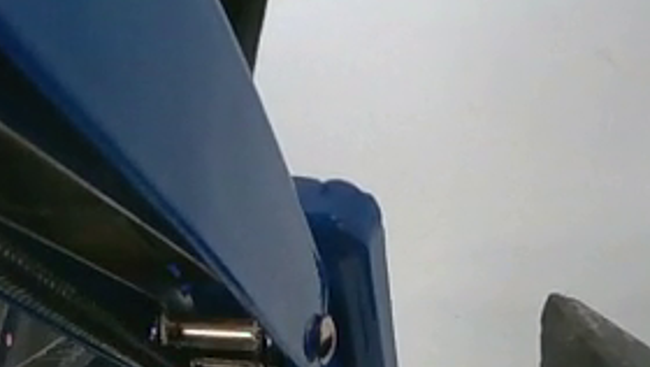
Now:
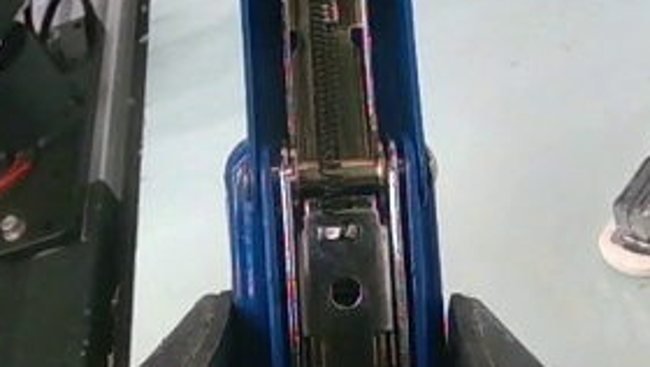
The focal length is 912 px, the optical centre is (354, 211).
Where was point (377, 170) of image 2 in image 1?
moved
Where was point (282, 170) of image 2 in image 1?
moved
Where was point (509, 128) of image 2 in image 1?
out of view
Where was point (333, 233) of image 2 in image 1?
moved
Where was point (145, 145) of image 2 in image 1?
out of view
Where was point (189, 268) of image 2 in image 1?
[325, 74]
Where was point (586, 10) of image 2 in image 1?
out of view
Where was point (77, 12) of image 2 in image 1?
out of view
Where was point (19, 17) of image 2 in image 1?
out of view
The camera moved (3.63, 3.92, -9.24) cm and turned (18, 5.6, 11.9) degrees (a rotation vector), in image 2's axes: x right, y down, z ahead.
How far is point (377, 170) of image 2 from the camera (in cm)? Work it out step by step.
Match in image 1: it moved, so can't triangulate
Depth ≈ 12.5 cm
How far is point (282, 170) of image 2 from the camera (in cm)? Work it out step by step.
Match in image 1: it moved, so can't triangulate
Depth ≈ 12.6 cm
